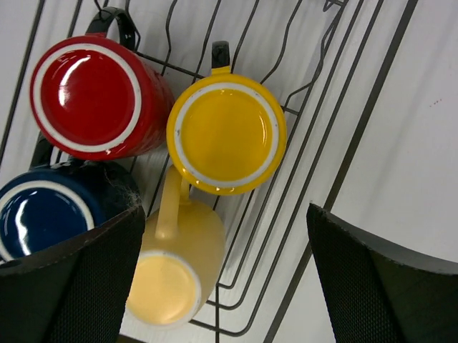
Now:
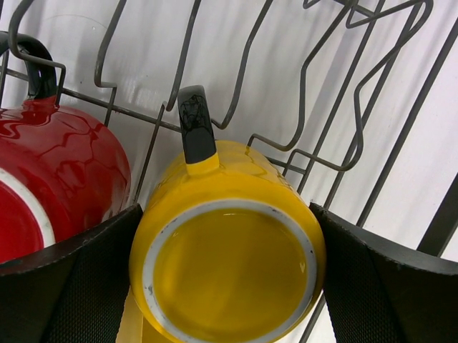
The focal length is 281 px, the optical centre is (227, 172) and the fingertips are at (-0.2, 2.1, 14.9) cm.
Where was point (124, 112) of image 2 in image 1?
[173, 67]
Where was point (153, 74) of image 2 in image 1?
[193, 48]
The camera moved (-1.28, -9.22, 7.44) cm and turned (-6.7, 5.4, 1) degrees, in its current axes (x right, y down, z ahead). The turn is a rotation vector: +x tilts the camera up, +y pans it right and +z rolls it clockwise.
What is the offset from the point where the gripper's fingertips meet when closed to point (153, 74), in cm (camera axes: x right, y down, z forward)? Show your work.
Match in image 1: (193, 48)
Lens distortion: small
Without the rotation = (193, 48) rotated by (6.7, -5.4, -1) degrees = (160, 5)
Disparity in y = 5 − 74 = -69 px
Pixels from centre = 5 − 172 = -167 px
Depth = (focal length × move down − pixels from centre × move ahead) ÷ disparity = (281 × (-9.22) − (-167) × 7.44) ÷ (-69) = (-2590.82 − (-1242.48)) ÷ (-69) = -1348.34 ÷ (-69) = 19.5 cm
Right of the camera = (x − centre x) × depth ÷ focal length = (153 − 227) × 19.5 ÷ 281 = -5.1 cm
Down from the camera = (y − centre y) × depth ÷ focal length = (74 − 172) × 19.5 ÷ 281 = -6.8 cm
Offset = (right, down, depth) − fingertips = (-5.1, -6.8, 19.5) − (-0.2, 2.1, 14.9) = (-4.9, -8.9, 4.6) cm
Between the fingers? no
